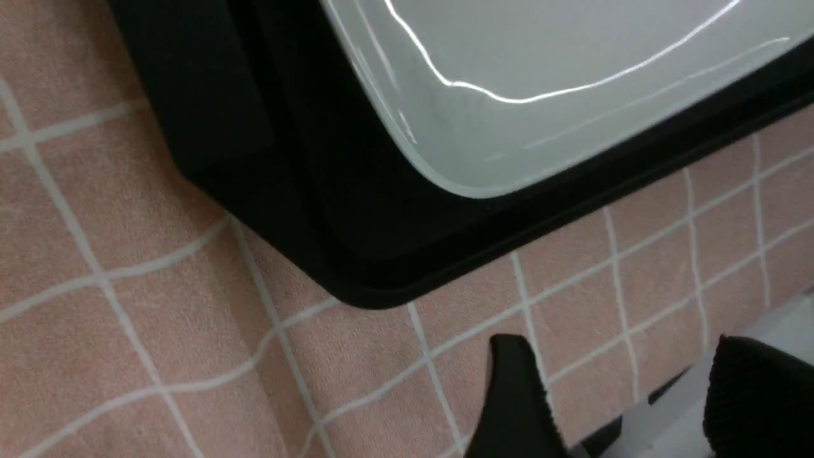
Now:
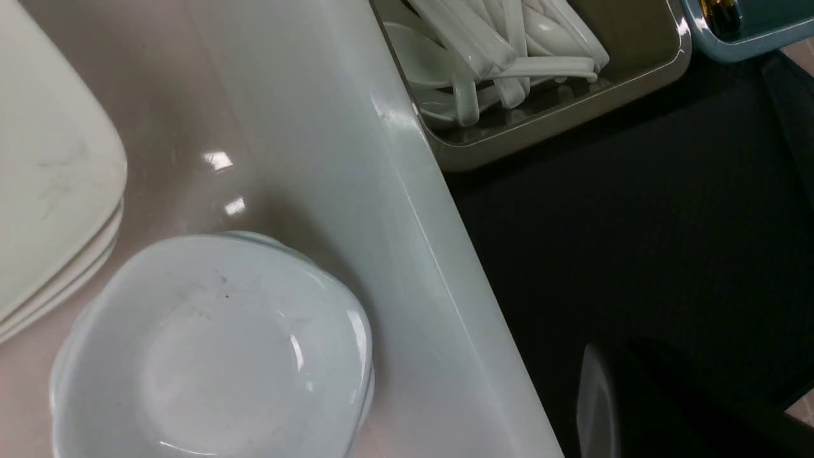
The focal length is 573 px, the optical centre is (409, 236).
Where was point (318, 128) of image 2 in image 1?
out of view
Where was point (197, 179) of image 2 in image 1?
out of view
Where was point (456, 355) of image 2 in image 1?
out of view
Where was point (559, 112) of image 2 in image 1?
out of view
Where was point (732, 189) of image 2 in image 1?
out of view
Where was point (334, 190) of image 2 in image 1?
out of view
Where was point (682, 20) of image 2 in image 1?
out of view
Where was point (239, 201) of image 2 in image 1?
out of view
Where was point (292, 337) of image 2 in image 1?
out of view
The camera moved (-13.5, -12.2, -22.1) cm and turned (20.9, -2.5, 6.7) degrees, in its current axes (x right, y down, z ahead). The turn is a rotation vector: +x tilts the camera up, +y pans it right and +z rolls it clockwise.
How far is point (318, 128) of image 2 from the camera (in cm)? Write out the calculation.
In image 1: out of view, so can't triangulate
Depth ≈ 25.3 cm
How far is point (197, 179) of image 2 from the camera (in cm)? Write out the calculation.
In image 1: out of view, so can't triangulate
Depth ≈ 32.5 cm
